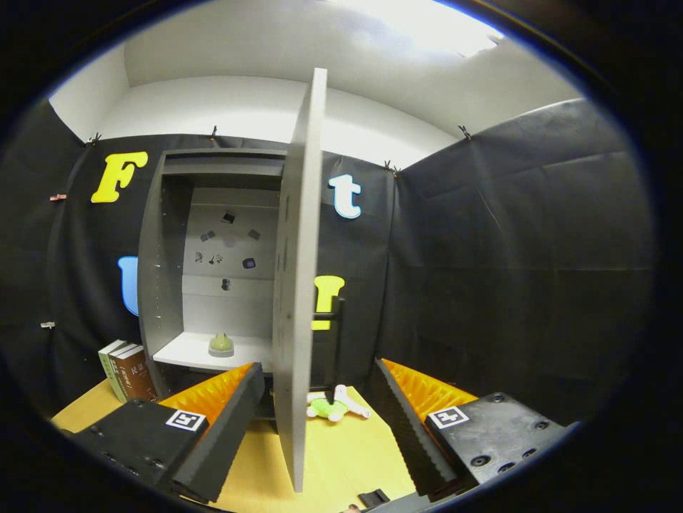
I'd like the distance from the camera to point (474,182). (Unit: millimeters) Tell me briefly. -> Roughly 934 millimetres from the viewpoint.
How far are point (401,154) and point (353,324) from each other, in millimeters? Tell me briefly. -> About 1358 millimetres apart.
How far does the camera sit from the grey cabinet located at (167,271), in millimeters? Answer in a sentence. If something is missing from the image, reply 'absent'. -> I'd say 556 millimetres.
